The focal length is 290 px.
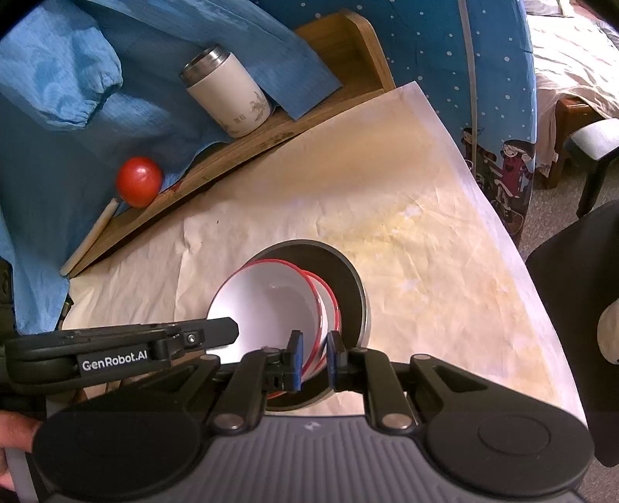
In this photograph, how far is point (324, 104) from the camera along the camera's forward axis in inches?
10.66

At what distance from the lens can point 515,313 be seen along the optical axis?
174mm

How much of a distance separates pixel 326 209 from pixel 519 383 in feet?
0.79

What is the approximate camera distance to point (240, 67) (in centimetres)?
25.0

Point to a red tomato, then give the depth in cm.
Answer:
(139, 186), 34.4 cm

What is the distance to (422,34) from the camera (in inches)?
10.00

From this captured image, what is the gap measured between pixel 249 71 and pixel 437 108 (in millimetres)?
296

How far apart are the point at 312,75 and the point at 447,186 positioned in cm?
18.8

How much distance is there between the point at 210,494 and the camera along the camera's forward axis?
34 mm

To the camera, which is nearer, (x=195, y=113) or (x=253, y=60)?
(x=253, y=60)

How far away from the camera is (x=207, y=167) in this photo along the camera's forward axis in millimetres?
327

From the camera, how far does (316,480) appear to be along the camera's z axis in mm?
39

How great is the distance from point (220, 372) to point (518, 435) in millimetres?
85

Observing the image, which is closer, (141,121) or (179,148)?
(141,121)

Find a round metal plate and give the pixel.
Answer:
[348,279]

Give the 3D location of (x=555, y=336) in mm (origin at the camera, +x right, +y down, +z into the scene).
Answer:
(177, 50, 149)

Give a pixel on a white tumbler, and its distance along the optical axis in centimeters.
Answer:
[228,96], 26.0 centimeters

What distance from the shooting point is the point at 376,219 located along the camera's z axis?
0.896 feet

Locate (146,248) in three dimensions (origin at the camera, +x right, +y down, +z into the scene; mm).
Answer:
(-292, -36, 444)

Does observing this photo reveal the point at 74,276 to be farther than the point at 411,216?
Yes
